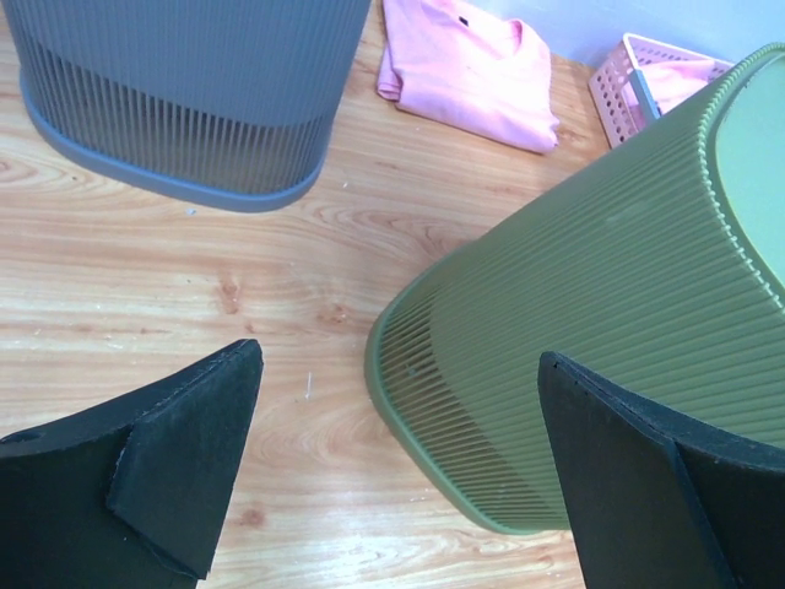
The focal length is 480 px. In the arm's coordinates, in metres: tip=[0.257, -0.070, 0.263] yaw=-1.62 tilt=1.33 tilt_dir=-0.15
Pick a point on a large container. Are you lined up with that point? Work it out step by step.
Large container: pixel (642, 269)
Where the gripper would land if lowered vertically: (269, 451)
Error right in the picture: about 0.106 m
Error up in the picture: about 0.052 m
Picture right, in the arm's axes = (cos(yaw), sin(yaw)) = (cos(-1.62), sin(-1.62)) = (-0.049, -0.999)
Picture up, in the arm's axes = (-sin(yaw), cos(yaw)) = (0.999, -0.049)
Move = error right * picture right + error up * picture up = 0.106 * (-0.049, -0.999) + 0.052 * (0.999, -0.049) = (0.047, -0.108) m
New position = tip + move = (0.257, -0.070) + (0.047, -0.108) = (0.304, -0.178) m
Length of the move = sqrt(0.047^2 + (-0.108)^2) = 0.118 m
Lined up (within 0.02 m)? 0.118 >= 0.02, so no
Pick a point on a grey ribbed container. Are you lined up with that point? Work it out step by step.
Grey ribbed container: pixel (200, 101)
Where the gripper would land if lowered vertically: (269, 451)
Error right in the picture: about -0.092 m
Error up in the picture: about 0.199 m
Picture right, in the arm's axes = (cos(yaw), sin(yaw)) = (cos(-1.62), sin(-1.62)) = (-0.049, -0.999)
Picture up, in the arm's axes = (-sin(yaw), cos(yaw)) = (0.999, -0.049)
Move = error right * picture right + error up * picture up = -0.092 * (-0.049, -0.999) + 0.199 * (0.999, -0.049) = (0.203, 0.082) m
New position = tip + move = (0.257, -0.070) + (0.203, 0.082) = (0.460, 0.012) m
Length of the move = sqrt(0.203^2 + 0.082^2) = 0.219 m
Lined up (within 0.02 m)? 0.219 >= 0.02, so no
